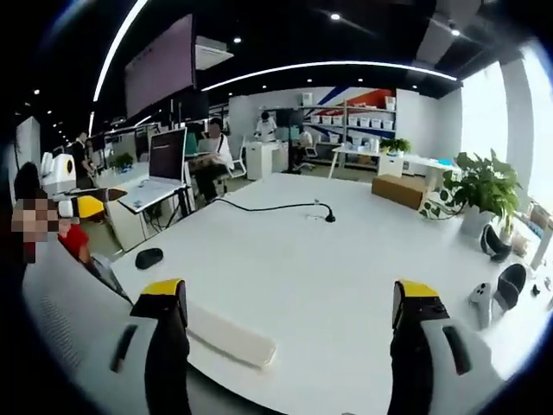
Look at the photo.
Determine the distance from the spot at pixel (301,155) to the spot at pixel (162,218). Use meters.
approx. 3.948 m
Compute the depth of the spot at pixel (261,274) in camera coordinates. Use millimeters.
approx. 410 mm
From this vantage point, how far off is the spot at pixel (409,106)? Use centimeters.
approx. 415.2 cm
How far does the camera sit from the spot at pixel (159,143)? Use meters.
approx. 0.743 m
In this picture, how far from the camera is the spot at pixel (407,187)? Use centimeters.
approx. 73.9 cm
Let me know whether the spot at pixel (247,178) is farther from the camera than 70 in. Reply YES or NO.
YES
